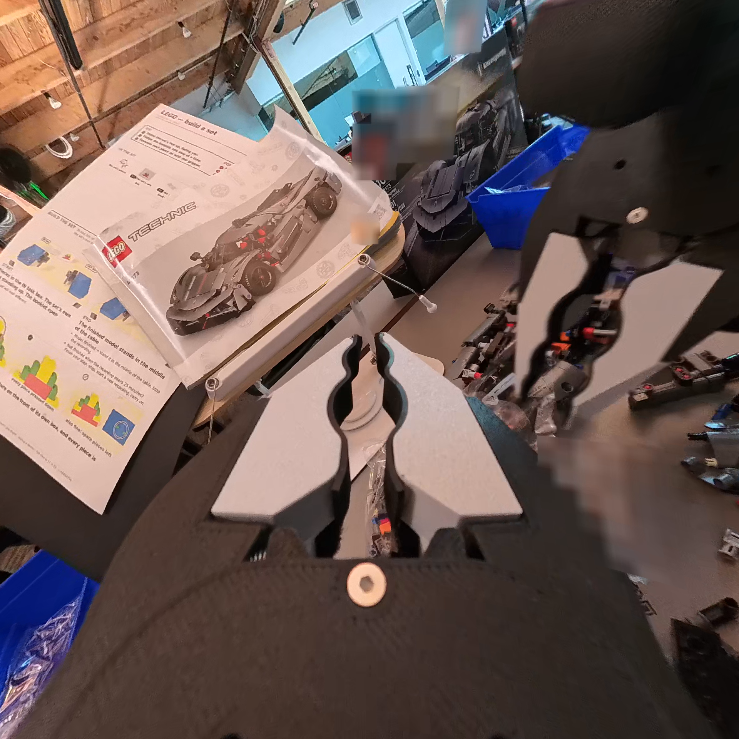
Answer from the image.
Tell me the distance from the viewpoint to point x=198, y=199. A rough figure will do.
Point x=198, y=199 sits 34 centimeters from the camera.
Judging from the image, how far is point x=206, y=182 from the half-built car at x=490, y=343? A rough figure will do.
The estimated distance from the half-built car at x=490, y=343 to point x=206, y=182 is 36 centimeters.
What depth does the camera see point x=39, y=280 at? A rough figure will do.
The distance from the camera to point x=39, y=280 comes out to 34 centimeters.
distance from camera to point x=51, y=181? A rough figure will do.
The estimated depth of point x=51, y=181 from the camera is 469 centimeters.
